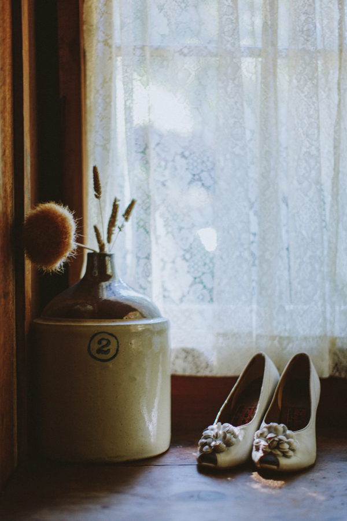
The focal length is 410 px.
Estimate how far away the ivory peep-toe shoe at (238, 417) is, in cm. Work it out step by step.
Edges: (270, 358), (200, 465)
Real span across the view ~ 25.4 cm
Span in pixels = sqrt((270 - 200)**2 + (465 - 358)**2) = 128 px
Distance = focal length * real span / span in pixels = 410 * 25.4 / 128 = 81.4 cm
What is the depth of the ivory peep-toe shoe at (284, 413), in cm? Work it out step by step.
Edges: (297, 353), (289, 470)
Real span across the view ~ 23.1 cm
Span in pixels = sqrt((297 - 289)**2 + (470 - 353)**2) = 117 px
Distance = focal length * real span / span in pixels = 410 * 23.1 / 117 = 80.9 cm
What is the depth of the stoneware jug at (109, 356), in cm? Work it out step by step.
Edges: (99, 252), (106, 461)
Real span across the view ~ 37.4 cm
Span in pixels = sqrt((106 - 99)**2 + (461 - 252)**2) = 209 px
Distance = focal length * real span / span in pixels = 410 * 37.4 / 209 = 73.4 cm
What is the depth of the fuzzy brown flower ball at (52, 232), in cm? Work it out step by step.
Edges: (50, 202), (50, 271)
Real span across the view ~ 12.3 cm
Span in pixels = 271 - 202 = 69 px
Distance = focal length * real span / span in pixels = 410 * 12.3 / 69 = 73.1 cm
